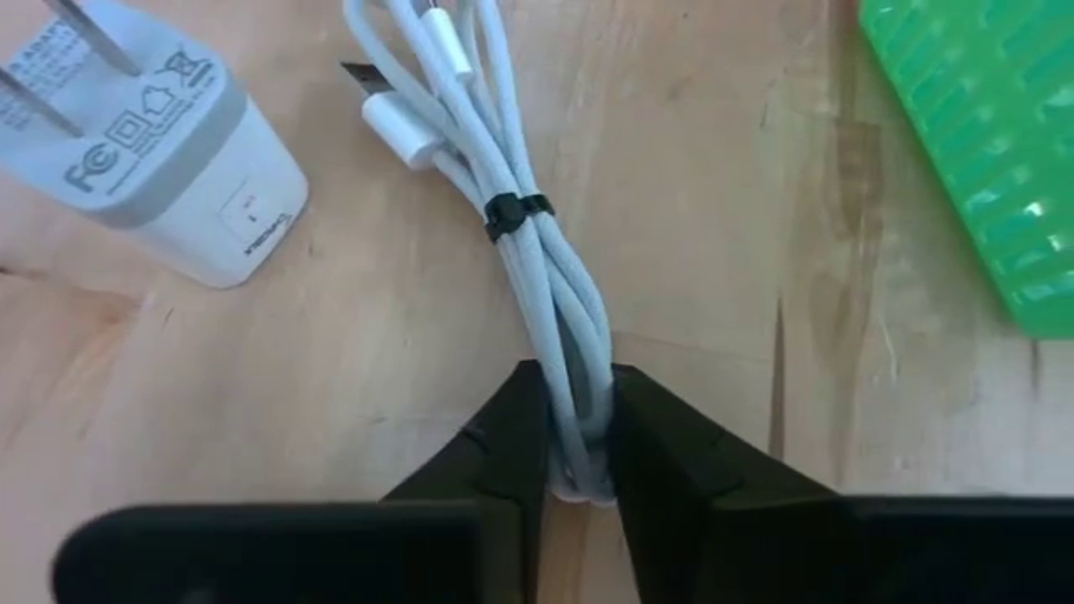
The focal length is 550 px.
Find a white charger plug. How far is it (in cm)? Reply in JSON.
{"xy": [151, 143], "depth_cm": 8.2}
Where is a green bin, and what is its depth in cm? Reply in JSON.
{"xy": [990, 151], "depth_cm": 10.6}
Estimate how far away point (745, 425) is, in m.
0.10
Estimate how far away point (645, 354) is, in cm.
10.7
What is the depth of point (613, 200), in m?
0.12
